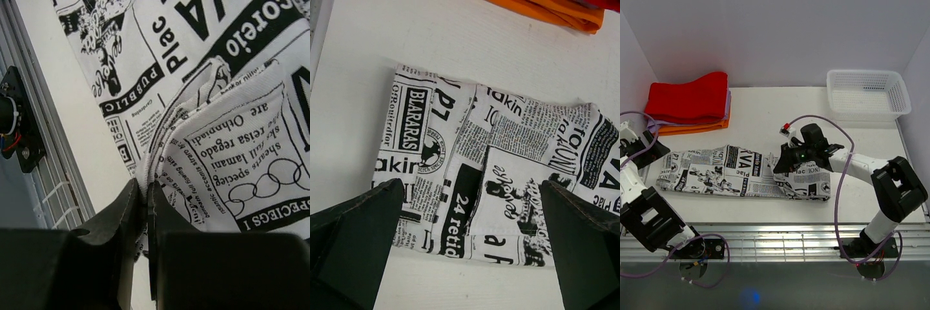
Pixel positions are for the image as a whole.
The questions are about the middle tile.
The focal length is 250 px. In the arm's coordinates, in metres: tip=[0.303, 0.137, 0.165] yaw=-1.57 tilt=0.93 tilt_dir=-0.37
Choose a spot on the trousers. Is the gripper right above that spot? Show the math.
Trousers: at (491, 168)
Where the gripper would land: (425, 169)
Error right in the image ≈ 0.076 m
Error up in the image ≈ -0.002 m
Image right, in the arm's axes = (cos(yaw), sin(yaw)) = (cos(-1.57), sin(-1.57)) = (0.001, -1.000)
Image up, in the arm's axes = (-sin(yaw), cos(yaw)) = (1.000, 0.001)
Move = error right × image right + error up × image up = 0.076 × (0.001, -1.000) + (-0.002) × (1.000, 0.001) = (-0.002, -0.076) m
New position = tip + move = (0.303, 0.137) + (-0.002, -0.076) = (0.301, 0.061) m
Length of the move = √((-0.002)² + (-0.076)²) = 0.076 m
Lined up (within 0.02 m)? 0.076 ≥ 0.02, so no
